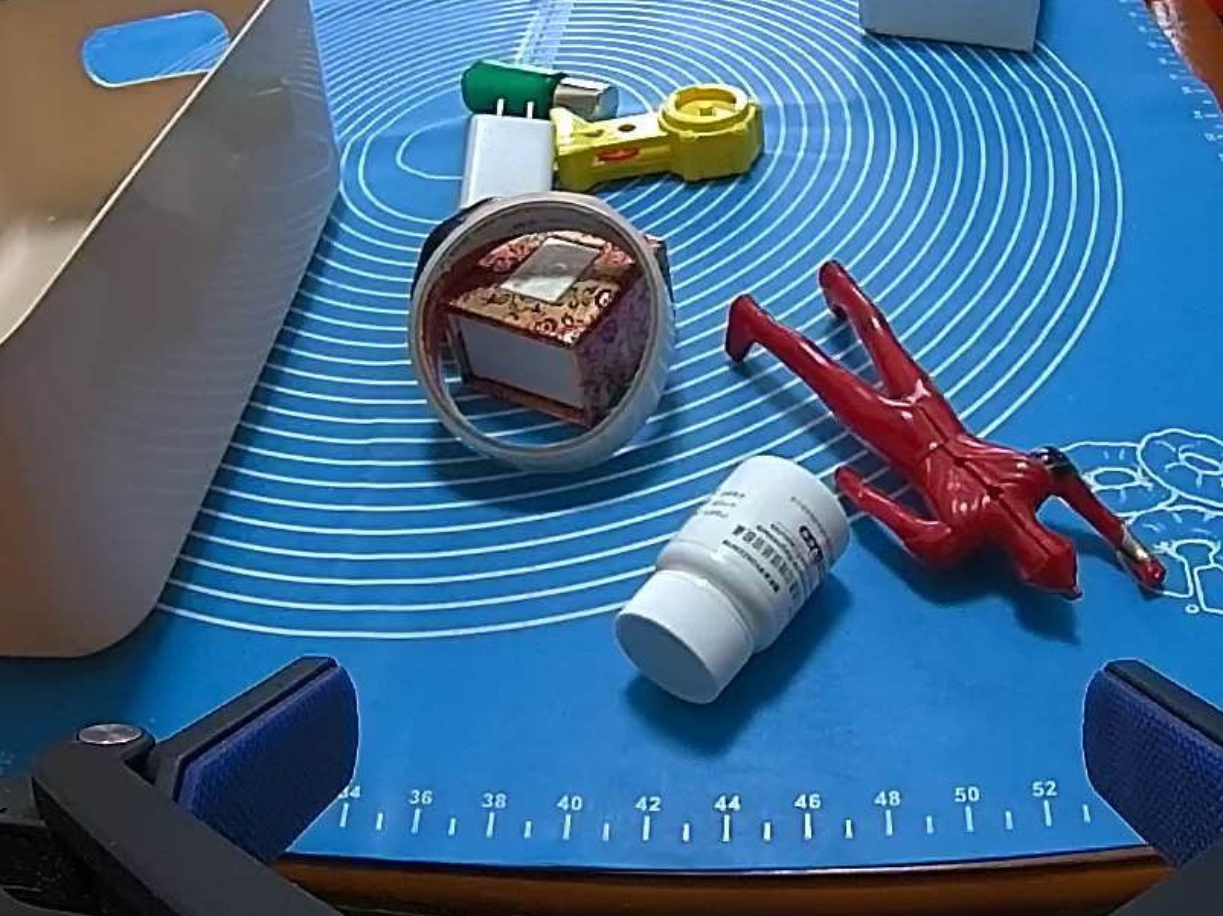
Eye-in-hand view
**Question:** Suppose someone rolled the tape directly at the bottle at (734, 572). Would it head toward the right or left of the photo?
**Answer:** Right.

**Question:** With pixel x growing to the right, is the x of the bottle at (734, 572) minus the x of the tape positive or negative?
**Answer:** Positive.

